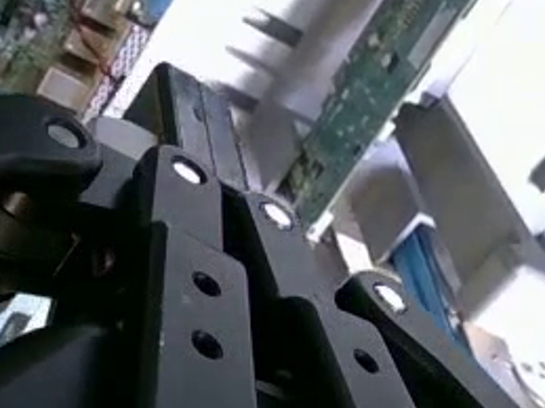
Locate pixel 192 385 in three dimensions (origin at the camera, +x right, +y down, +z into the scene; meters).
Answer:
(-0.007, 0.016, 0.076)

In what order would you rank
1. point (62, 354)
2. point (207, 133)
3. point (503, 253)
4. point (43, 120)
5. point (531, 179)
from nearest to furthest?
point (62, 354) < point (43, 120) < point (207, 133) < point (503, 253) < point (531, 179)

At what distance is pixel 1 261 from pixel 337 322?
1.65 inches

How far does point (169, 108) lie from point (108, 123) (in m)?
0.016

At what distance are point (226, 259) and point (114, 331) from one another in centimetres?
1.7

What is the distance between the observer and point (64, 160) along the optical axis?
0.102 metres

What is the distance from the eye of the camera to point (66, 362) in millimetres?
81

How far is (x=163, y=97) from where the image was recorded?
0.477 ft

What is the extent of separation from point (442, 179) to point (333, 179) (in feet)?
0.164

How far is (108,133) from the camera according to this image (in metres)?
0.126

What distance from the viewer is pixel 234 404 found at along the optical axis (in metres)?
0.077

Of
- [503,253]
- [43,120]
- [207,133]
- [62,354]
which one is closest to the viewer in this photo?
[62,354]

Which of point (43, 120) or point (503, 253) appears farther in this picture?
point (503, 253)

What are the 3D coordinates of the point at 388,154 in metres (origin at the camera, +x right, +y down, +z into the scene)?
(0.055, -0.025, 0.418)

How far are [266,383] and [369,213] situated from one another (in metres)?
0.334

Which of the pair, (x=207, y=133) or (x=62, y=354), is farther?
(x=207, y=133)

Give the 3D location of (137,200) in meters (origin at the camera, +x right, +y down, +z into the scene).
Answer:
(-0.018, 0.000, 0.107)

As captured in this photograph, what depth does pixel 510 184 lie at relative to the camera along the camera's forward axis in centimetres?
43.7

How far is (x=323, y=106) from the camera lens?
1.217 ft

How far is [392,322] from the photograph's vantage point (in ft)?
0.375

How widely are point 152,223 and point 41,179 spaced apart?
0.015m

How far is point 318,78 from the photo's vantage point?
1.274ft

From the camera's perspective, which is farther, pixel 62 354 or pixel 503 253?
pixel 503 253
